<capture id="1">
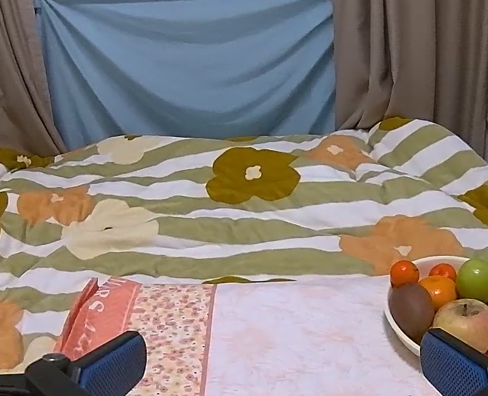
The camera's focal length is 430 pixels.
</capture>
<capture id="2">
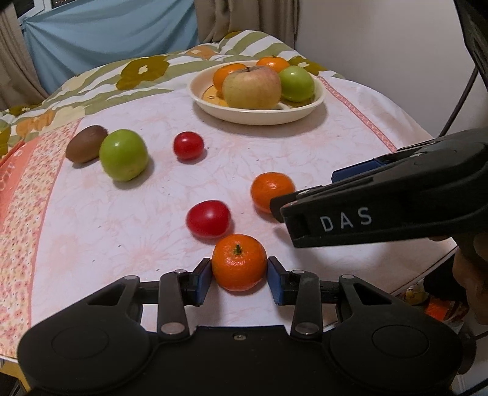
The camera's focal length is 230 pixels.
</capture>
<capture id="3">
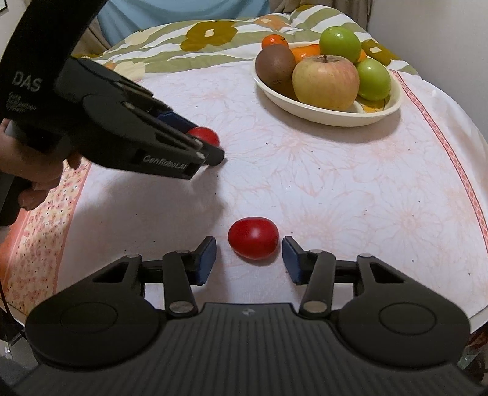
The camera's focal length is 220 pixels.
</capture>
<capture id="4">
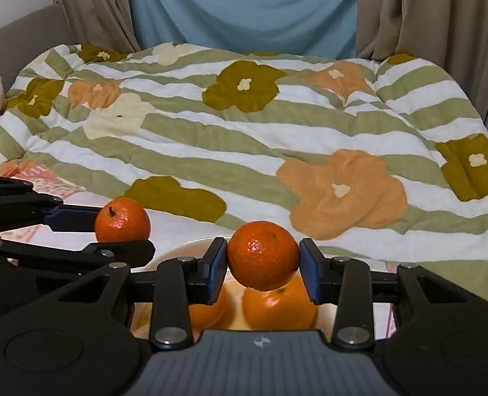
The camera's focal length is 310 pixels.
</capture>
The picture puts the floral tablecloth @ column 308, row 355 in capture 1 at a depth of 45.4 cm.
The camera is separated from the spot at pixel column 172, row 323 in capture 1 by 51.5 cm.
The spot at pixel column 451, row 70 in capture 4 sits 97.2 cm from the camera.
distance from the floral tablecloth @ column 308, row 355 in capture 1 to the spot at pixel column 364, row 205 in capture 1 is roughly 63.7 cm
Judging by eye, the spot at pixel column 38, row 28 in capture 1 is 148.5 cm from the camera.
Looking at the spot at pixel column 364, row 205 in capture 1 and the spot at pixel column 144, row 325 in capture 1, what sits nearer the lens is the spot at pixel column 144, row 325 in capture 1.
